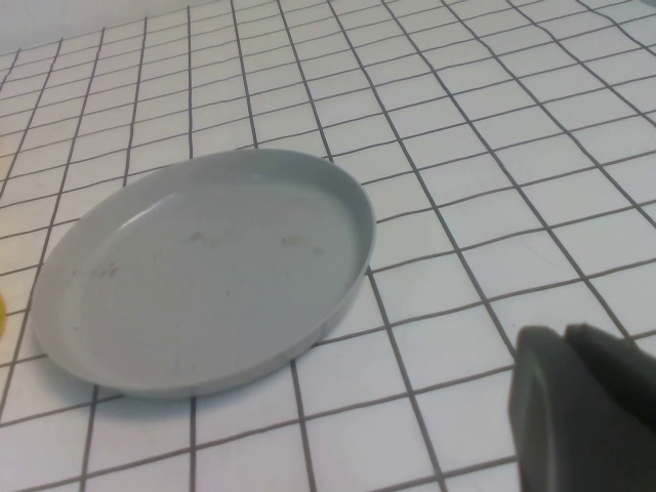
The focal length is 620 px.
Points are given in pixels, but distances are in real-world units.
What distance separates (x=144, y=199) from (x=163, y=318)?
0.10m

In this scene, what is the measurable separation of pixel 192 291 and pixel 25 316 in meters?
0.10

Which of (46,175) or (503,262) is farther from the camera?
(46,175)

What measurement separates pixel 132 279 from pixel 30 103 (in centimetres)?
31.4

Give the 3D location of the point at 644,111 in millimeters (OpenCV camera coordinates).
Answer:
(201, -94, 397)

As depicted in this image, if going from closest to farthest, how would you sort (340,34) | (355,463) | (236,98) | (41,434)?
(355,463) < (41,434) < (236,98) < (340,34)

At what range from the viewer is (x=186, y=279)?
0.35 m

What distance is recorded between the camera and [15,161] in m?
0.50

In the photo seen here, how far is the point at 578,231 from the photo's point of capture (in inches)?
12.94

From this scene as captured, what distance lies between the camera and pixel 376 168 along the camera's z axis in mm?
405

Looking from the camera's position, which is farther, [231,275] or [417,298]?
[231,275]

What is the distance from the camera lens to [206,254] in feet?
1.20

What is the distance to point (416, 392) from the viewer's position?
0.27 m

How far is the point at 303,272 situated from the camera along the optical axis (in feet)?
1.11

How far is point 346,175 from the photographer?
1.221ft

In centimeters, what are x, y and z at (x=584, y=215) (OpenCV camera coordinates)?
(13.9, -2.3, 33.6)

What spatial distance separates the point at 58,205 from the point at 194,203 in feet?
0.35

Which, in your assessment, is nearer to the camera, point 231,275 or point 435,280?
point 435,280

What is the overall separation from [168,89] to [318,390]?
362 mm

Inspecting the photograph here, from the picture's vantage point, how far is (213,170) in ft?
1.35

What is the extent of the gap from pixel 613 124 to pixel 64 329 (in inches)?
13.65

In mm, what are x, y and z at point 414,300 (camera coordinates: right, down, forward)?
(45, 21, 313)

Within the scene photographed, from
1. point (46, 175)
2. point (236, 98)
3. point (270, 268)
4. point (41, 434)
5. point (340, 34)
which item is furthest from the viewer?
point (340, 34)
